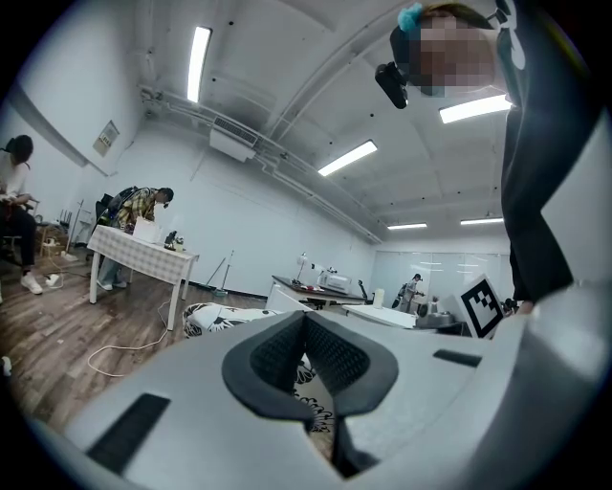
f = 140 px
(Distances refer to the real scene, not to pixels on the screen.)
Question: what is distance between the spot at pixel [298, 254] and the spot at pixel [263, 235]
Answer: 3.5 ft

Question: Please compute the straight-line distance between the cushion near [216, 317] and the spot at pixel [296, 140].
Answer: 12.1 ft

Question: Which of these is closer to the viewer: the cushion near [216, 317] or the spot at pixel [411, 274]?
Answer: The cushion near [216, 317]

